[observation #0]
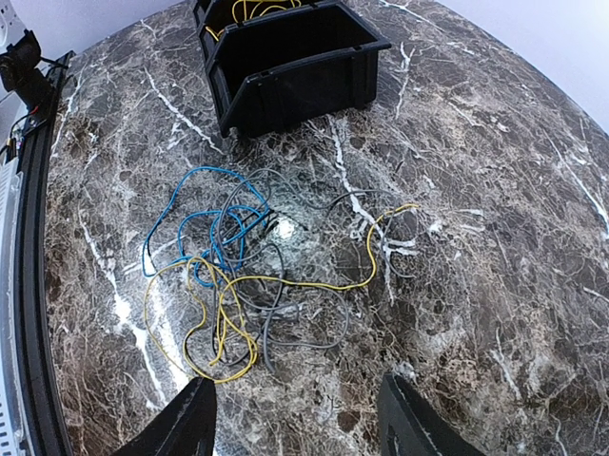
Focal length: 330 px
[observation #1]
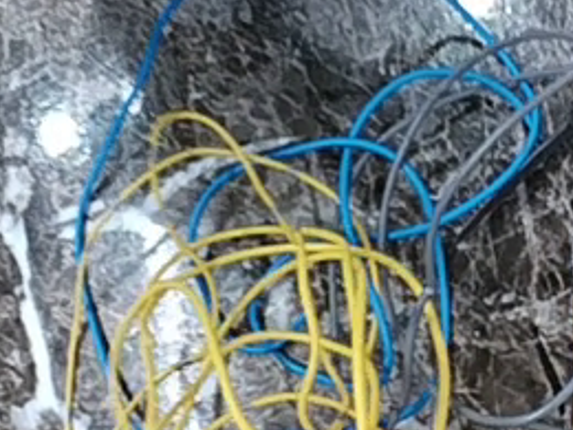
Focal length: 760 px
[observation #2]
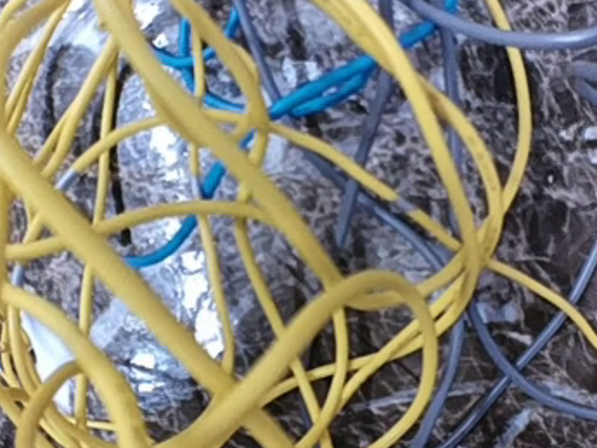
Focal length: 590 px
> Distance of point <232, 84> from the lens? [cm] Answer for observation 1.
About 19.6 cm
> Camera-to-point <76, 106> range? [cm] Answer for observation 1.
About 20.9 cm
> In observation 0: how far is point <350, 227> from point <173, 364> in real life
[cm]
About 18.3 cm
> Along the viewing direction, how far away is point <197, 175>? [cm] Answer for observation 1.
About 19.4 cm
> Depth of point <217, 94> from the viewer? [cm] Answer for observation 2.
About 10.2 cm
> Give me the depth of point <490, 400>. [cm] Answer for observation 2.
About 9.3 cm
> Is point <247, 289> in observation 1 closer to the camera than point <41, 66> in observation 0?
Yes
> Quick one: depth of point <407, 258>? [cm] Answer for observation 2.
About 9.7 cm
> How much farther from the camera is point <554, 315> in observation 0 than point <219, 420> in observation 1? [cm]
2.7 cm
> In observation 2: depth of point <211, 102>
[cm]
About 10.1 cm
